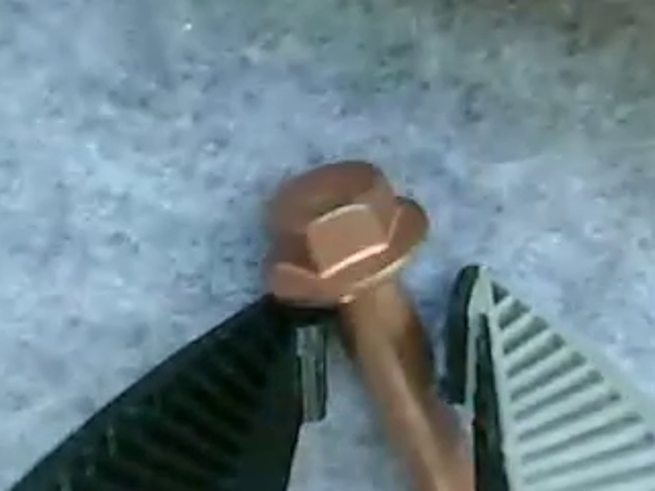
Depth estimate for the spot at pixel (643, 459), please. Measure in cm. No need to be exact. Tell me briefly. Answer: That's 9 cm.
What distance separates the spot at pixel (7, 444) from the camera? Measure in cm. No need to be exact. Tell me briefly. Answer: Approximately 13 cm.
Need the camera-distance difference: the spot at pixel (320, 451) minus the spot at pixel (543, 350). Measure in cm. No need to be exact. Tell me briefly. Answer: The spot at pixel (320, 451) is 2 cm farther back.
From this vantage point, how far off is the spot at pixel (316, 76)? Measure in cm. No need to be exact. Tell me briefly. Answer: I'd say 11 cm.
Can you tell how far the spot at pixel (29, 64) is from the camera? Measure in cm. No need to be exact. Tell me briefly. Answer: Close to 11 cm.
